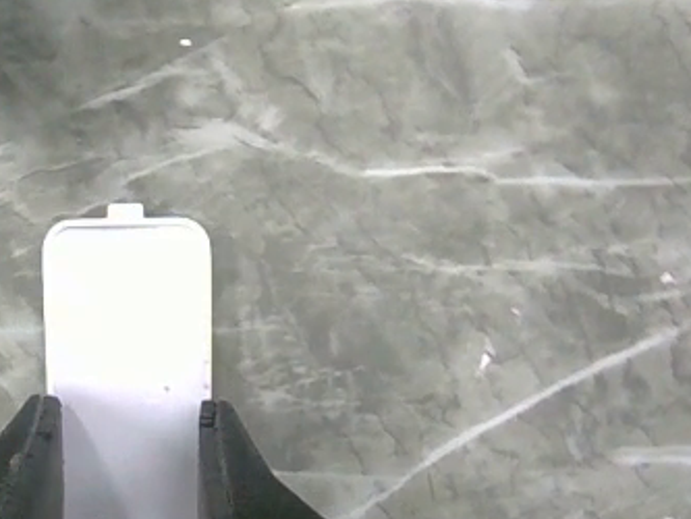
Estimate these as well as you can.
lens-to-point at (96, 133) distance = 151 mm.
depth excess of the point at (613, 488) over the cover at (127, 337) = 25 mm.
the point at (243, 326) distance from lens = 159 mm.
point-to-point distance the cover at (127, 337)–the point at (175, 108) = 40 mm.
